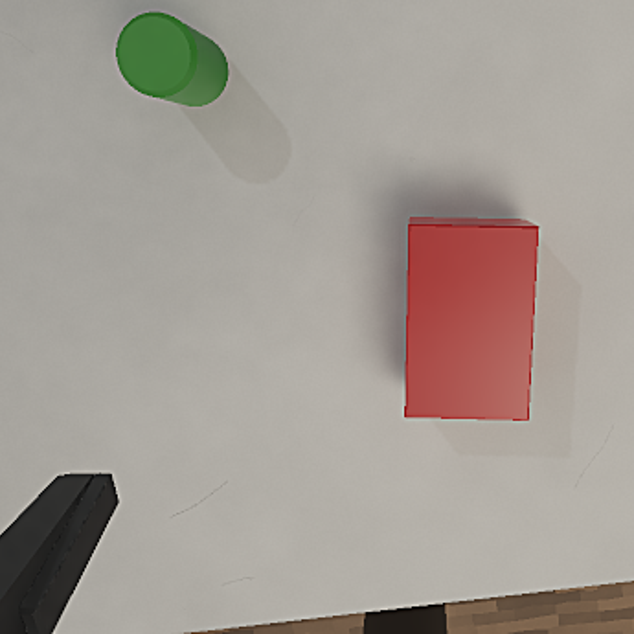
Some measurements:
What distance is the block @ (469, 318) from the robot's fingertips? 11.1 centimetres
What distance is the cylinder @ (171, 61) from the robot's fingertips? 14.1 centimetres
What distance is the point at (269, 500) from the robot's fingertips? 16.4 centimetres
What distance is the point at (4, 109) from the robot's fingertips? 19.9 centimetres
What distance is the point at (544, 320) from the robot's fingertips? 14.5 centimetres
